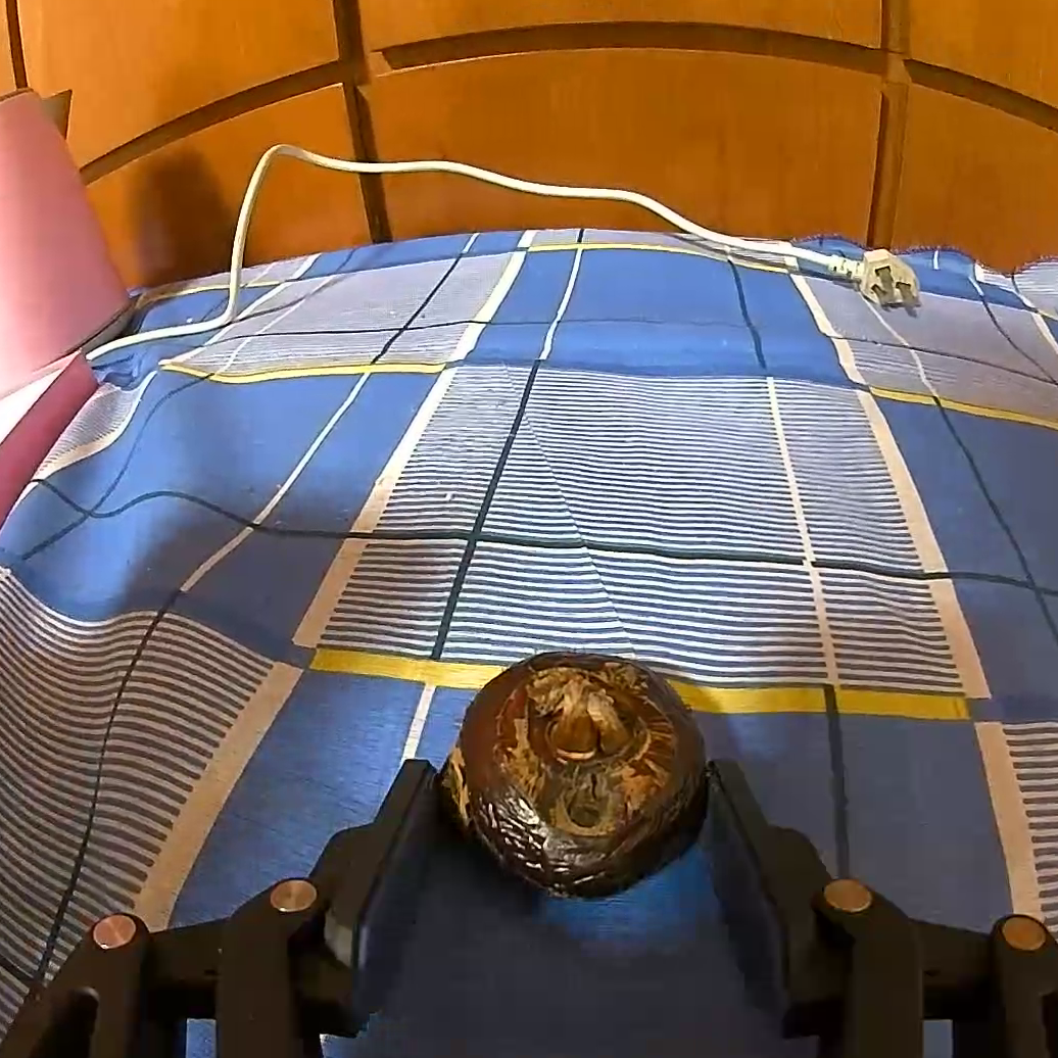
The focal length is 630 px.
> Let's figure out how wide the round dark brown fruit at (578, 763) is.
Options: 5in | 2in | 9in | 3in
2in
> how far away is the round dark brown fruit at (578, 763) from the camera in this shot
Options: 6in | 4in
4in
